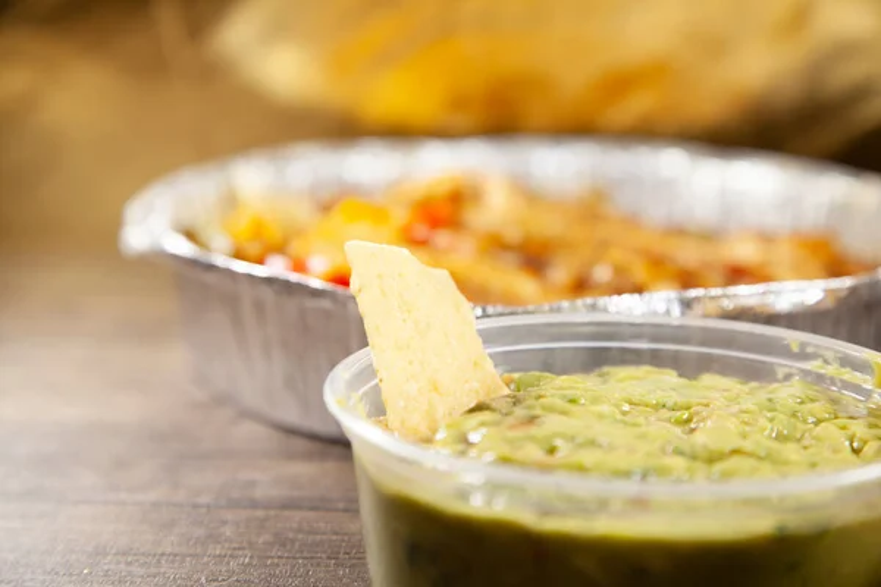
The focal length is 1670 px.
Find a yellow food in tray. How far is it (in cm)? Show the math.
Location: (523, 241)
Endpoints: (223, 223), (867, 267)
Span in the image = sqrt((867 - 223)^2 + (267 - 223)^2) = 646 px
Real span: about 18.8 cm
Distance from the camera = focal length * real span / span in the image = 1670 * 18.8 / 646 = 48.6 cm
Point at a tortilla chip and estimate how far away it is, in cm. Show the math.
Location: (419, 339)
Endpoints: (373, 244), (452, 416)
Span in the image = sqrt((452 - 373)^2 + (416 - 244)^2) = 189 px
Real span: about 3.5 cm
Distance from the camera = focal length * real span / span in the image = 1670 * 3.5 / 189 = 30.9 cm
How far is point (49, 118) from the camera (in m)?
0.60
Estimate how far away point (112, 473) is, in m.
0.39
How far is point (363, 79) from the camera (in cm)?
60.2
